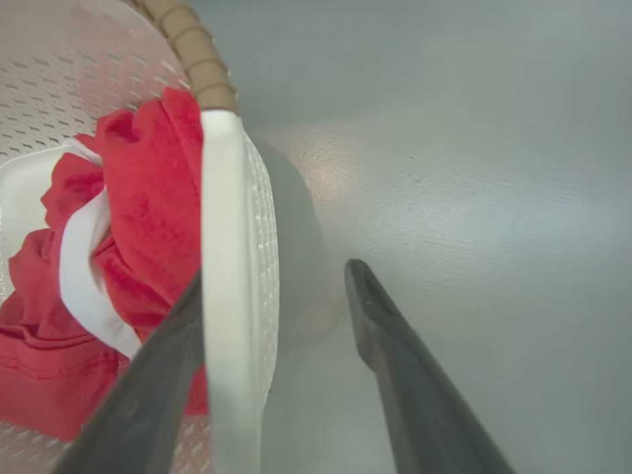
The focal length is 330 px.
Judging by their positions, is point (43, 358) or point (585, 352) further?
point (585, 352)

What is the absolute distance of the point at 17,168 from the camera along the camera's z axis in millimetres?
229

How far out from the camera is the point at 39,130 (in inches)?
8.58

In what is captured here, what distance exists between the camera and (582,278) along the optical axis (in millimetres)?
197

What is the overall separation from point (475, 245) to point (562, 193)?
2.23 inches

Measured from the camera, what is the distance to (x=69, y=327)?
162 mm

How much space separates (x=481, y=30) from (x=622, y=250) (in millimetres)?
155

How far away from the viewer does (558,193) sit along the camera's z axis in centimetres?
20.1

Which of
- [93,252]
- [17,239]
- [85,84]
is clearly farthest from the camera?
[17,239]

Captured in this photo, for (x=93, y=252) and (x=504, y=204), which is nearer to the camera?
(x=93, y=252)

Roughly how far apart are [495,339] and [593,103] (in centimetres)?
14.8

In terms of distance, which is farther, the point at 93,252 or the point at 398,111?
the point at 398,111

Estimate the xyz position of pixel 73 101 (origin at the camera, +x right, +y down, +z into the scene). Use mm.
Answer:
(-155, -87, 203)

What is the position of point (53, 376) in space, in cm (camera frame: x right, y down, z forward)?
(-13.8, 7.3, 15.6)

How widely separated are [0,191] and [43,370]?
0.533ft

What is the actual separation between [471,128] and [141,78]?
0.629 ft

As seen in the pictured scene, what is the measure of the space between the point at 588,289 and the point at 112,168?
26.7cm

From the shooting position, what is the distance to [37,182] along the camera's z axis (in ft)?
0.757

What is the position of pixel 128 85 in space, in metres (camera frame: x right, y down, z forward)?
(-0.106, -0.086, 0.183)

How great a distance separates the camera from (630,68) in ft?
0.649

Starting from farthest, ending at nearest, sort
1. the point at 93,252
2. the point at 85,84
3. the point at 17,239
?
the point at 17,239, the point at 85,84, the point at 93,252

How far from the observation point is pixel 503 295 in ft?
0.663

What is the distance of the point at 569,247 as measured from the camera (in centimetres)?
19.9
